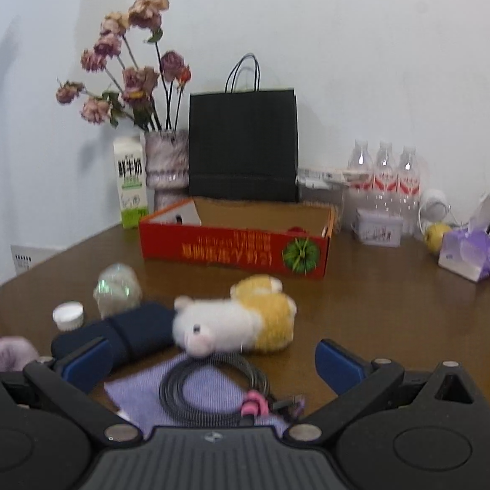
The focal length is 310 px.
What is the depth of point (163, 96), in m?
0.745
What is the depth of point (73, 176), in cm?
99.3
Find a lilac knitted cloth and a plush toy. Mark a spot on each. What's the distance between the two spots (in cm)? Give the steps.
Lilac knitted cloth: at (210, 390), depth ≈ 26.2 cm
Plush toy: at (256, 319), depth ≈ 28.8 cm
Offset in the image plane ≈ 7.3 cm
Depth offset = 28.8 − 26.2 = 2.6 cm
Distance = √(offset in the image plane² + depth offset²) = √(7.3² + 2.6²) = 7.7 cm
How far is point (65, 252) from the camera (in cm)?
62.9
